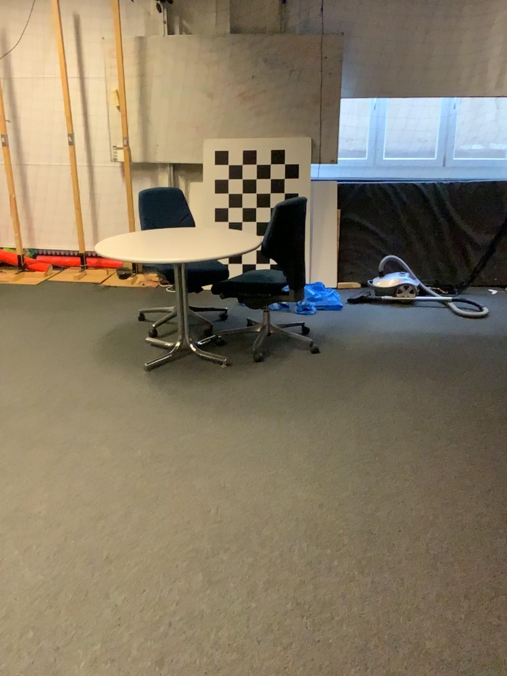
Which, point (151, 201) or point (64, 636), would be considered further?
point (151, 201)

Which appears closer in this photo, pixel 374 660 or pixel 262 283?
pixel 374 660

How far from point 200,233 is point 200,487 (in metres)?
1.85

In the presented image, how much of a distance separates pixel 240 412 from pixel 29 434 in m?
1.04

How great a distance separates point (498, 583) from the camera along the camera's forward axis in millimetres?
2181

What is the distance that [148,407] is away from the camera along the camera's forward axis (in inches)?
136

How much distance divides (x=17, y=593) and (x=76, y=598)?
0.20 m

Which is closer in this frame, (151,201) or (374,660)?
(374,660)

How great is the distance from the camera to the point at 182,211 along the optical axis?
473cm

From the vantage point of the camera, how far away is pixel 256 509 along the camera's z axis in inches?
102

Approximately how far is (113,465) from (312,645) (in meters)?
1.28

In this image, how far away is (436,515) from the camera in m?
2.54

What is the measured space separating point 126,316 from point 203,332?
701mm

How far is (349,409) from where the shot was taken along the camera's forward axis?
3.43 metres

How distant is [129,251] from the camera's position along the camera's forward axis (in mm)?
3790

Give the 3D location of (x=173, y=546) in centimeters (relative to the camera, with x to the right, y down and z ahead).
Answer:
(-29, 74, 236)

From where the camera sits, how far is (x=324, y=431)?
10.5ft

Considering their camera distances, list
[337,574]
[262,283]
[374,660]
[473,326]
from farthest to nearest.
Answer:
[473,326]
[262,283]
[337,574]
[374,660]

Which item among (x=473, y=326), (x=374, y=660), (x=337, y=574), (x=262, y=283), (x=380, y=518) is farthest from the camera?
(x=473, y=326)

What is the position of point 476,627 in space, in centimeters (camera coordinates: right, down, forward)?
(67, 87, 200)

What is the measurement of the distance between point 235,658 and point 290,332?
286 cm

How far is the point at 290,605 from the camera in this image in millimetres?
2083

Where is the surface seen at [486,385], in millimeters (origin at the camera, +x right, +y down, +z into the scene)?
(1301, 263, 3721)
